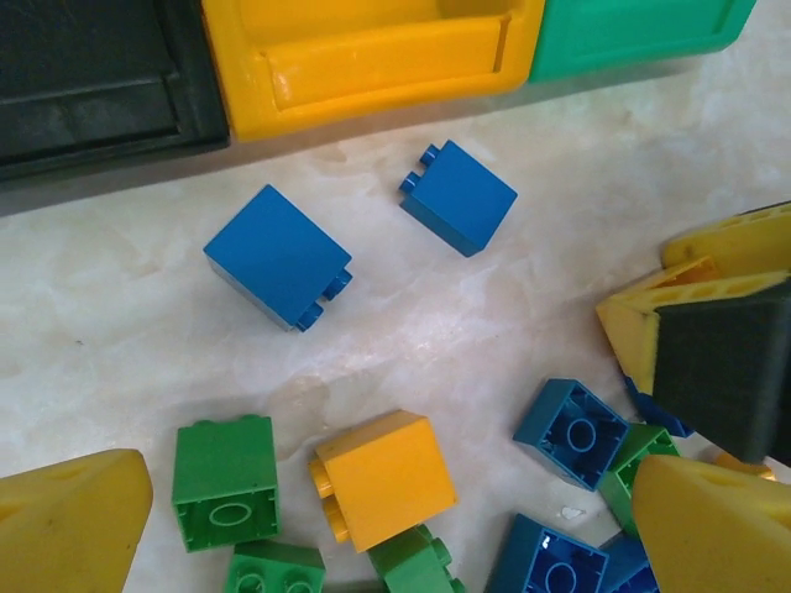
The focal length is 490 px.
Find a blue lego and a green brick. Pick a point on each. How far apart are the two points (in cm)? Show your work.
Blue lego: at (270, 252), depth ≈ 16.2 cm
Green brick: at (265, 567), depth ≈ 15.9 cm
Gap in the image plane ≈ 10.4 cm
Depth gap = 16.2 − 15.9 = 0.3 cm
Distance = √(gap in the image plane² + depth gap²) = √(10.4² + 0.3²) = 10.4 cm
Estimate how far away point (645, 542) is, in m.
0.09
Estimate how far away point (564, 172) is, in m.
0.23
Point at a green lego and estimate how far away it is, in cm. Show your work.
Pixel: (226, 500)
Edge pixels: (217, 423), (230, 544)
Span in pixels = √((230 − 217)² + (544 − 423)²) = 122 px
Physical span ≈ 4.1 cm
Depth = focal length × physical span ÷ span in pixels = 490 × 4.1 ÷ 122 = 16.5 cm
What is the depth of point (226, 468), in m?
0.15
